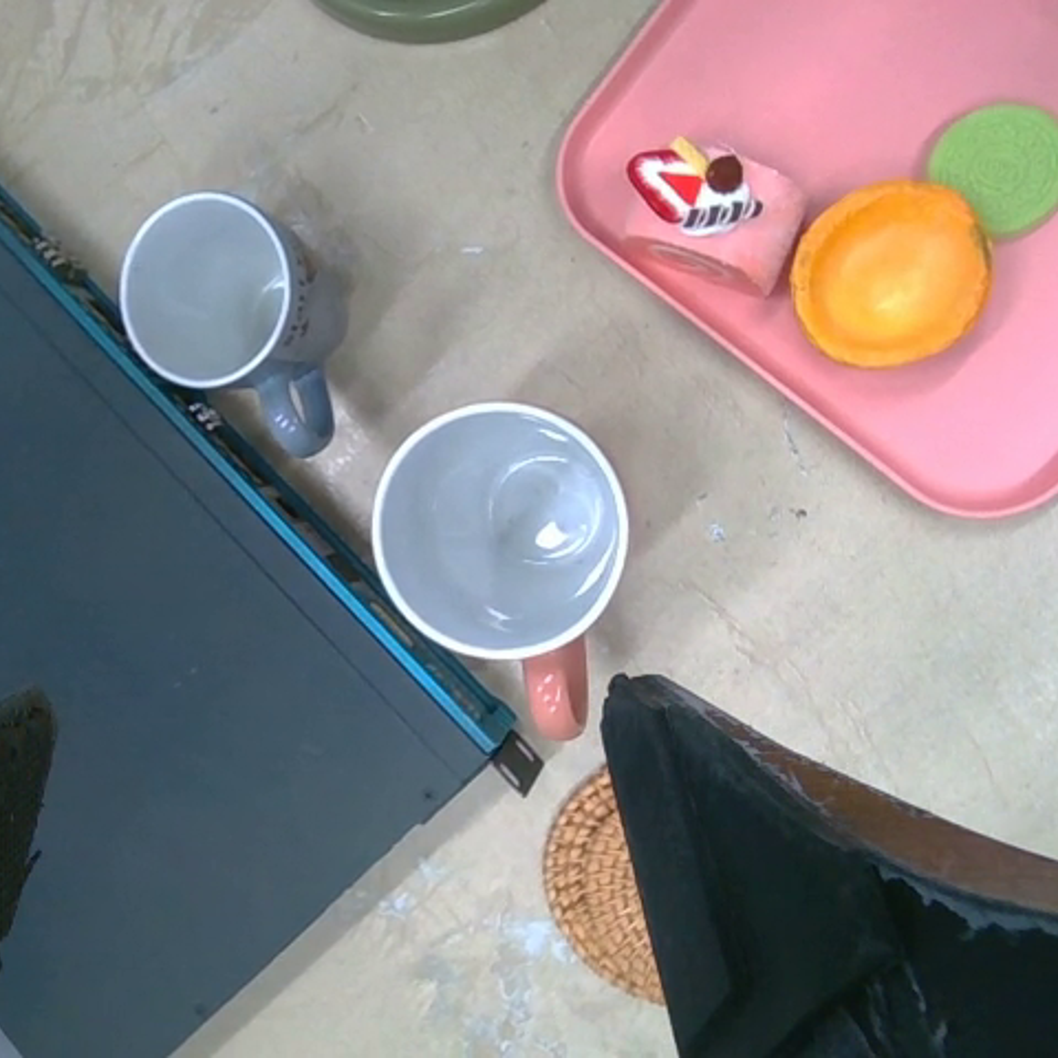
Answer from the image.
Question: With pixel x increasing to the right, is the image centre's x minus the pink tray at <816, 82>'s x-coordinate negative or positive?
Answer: negative

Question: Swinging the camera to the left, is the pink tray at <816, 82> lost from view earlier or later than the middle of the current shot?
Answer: earlier

